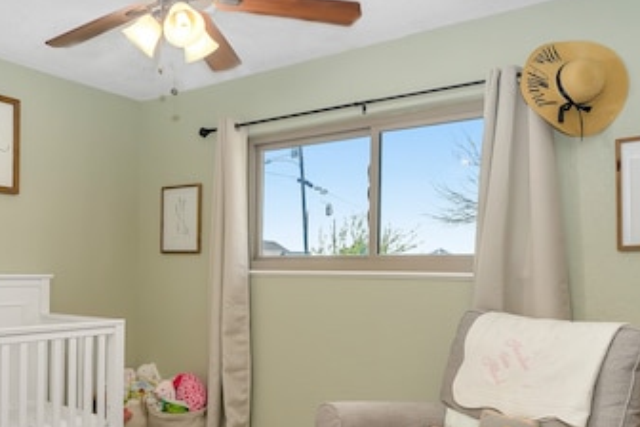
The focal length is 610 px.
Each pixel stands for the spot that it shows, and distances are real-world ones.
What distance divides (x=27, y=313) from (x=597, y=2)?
10.0ft

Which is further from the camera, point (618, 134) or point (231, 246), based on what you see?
point (231, 246)

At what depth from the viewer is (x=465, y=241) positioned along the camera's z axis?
9.83 ft

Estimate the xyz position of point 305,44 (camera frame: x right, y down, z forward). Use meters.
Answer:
(-0.09, -0.85, 3.17)

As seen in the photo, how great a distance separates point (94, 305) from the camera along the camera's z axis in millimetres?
3607

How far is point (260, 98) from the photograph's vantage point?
3.53 metres

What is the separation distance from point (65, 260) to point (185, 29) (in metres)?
2.15

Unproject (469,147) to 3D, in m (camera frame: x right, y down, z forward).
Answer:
(0.68, -0.30, 3.07)

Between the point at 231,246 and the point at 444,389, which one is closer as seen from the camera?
the point at 444,389

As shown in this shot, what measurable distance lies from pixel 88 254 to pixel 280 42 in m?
1.71

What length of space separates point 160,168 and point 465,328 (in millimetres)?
2221

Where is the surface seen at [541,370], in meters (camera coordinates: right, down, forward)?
(0.74, 0.54, 2.23)

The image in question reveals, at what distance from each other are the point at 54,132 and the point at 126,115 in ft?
1.97

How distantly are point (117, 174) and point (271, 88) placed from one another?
1.17m

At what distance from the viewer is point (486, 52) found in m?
2.92

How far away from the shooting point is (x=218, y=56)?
221cm

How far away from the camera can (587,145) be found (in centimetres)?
269

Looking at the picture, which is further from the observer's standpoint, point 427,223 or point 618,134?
point 427,223

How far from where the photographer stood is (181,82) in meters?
3.68

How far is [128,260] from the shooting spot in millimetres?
3872

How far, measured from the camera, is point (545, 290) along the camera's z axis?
257 centimetres

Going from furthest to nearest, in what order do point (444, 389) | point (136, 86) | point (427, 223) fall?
point (136, 86) > point (427, 223) > point (444, 389)

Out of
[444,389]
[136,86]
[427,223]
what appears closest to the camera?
[444,389]
